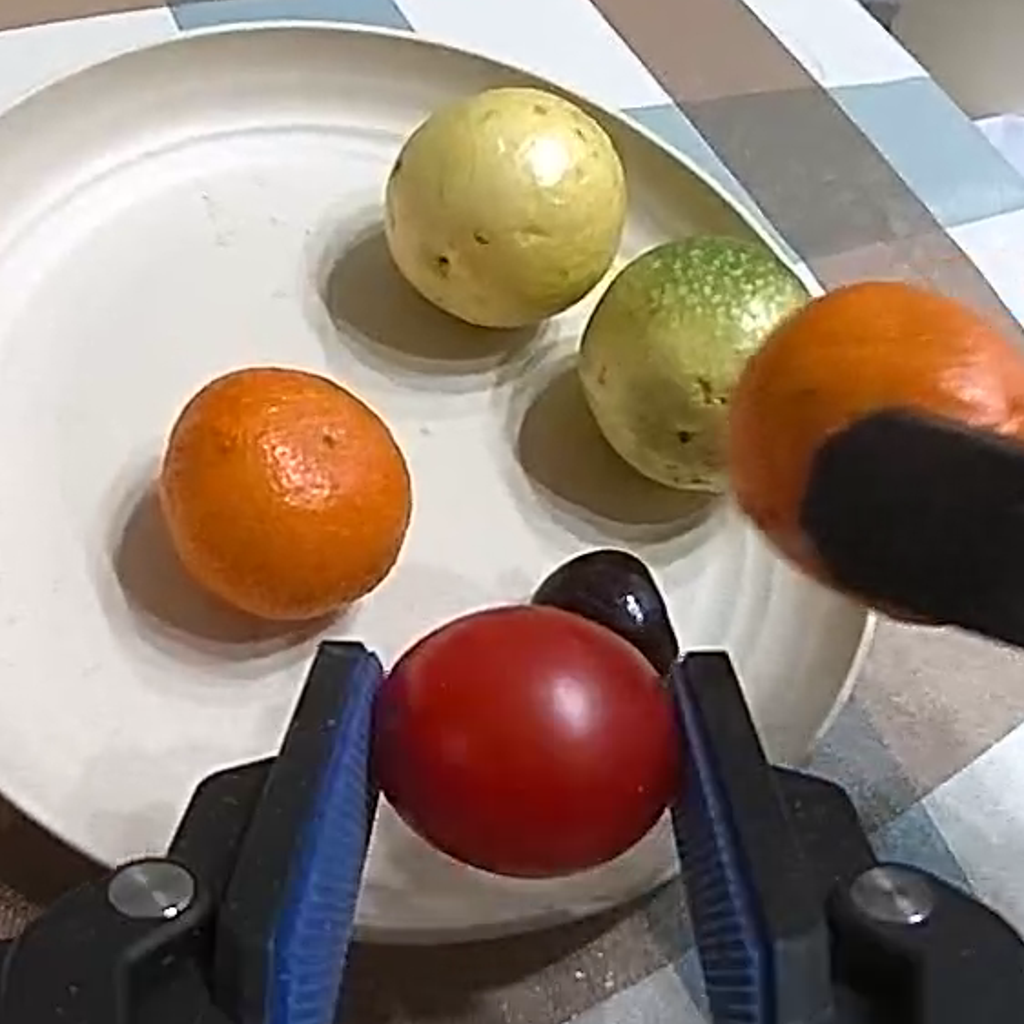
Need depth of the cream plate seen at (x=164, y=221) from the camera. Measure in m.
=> That's 0.226 metres.
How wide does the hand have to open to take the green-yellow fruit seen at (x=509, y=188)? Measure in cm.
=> Maybe 4.6 centimetres.
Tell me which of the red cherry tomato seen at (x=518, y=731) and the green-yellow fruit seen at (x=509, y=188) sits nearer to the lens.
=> Looks like the red cherry tomato.
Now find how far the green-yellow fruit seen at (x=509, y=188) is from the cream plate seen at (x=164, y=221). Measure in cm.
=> Around 7.5 centimetres.
